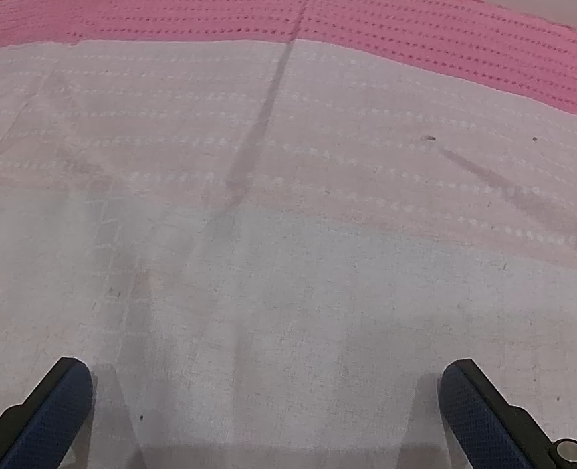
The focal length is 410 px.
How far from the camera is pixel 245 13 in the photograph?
251 millimetres

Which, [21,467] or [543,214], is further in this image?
[543,214]

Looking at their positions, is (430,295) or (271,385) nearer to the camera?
(271,385)

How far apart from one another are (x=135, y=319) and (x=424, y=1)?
31.3 centimetres

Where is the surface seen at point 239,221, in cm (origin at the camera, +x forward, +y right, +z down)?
(14.2, -1.7, -0.4)

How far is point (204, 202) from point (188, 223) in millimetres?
11

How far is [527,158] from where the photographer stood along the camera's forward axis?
0.177m

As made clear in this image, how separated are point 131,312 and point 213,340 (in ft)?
0.092

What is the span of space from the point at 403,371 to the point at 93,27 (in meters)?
0.291

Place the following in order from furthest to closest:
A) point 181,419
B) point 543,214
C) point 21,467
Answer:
point 543,214 → point 181,419 → point 21,467

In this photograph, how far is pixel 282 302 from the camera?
12.5 cm

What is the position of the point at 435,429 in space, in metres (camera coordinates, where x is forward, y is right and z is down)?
(0.104, 0.043, 0.056)

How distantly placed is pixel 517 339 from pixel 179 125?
16.1cm

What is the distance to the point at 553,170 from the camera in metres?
0.174

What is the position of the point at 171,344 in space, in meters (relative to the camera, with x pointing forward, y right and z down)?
(0.114, -0.034, 0.032)

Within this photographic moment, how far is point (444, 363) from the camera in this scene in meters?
0.116

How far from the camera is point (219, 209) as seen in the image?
0.477 ft

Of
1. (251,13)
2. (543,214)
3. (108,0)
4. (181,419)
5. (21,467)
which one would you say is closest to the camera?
(21,467)

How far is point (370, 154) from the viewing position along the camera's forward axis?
16.8cm

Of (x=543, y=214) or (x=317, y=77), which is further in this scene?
(x=317, y=77)

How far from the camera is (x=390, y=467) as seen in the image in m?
0.097

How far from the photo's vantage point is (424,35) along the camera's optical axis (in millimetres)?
245

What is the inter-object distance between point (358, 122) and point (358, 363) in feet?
0.363
